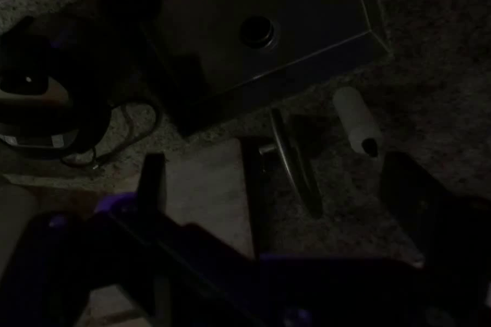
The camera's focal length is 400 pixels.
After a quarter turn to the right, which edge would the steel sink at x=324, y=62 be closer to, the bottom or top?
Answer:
bottom
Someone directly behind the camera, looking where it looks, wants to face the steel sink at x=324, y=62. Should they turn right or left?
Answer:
right
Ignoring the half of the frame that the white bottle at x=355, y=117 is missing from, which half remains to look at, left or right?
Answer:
right
